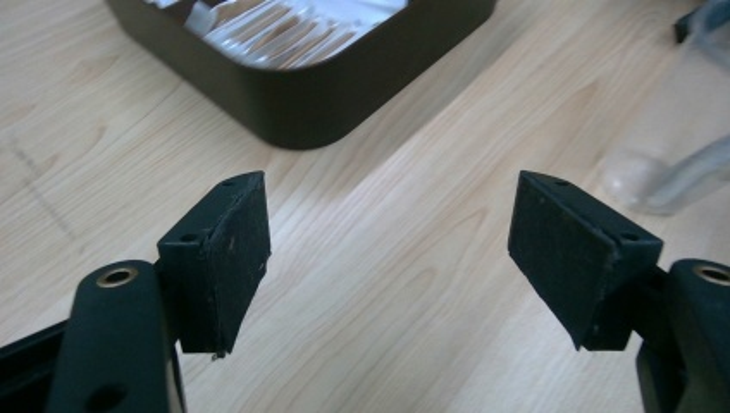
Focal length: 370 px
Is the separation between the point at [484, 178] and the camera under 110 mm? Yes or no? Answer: No.
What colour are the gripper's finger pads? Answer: The finger pads are black.
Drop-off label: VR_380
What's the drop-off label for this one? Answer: VR_380
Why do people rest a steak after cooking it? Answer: Resting helps the meat hold on to its juices when you cut it.
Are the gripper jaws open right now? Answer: Yes, they're apart.
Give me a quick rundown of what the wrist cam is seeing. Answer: Two gripper fingers sit at the left and right over a light wood-grain surface, with nothing between them. A dark rounded container at the top holds some clear-wrapped items. A clear, see-through object is partly in view on the right.
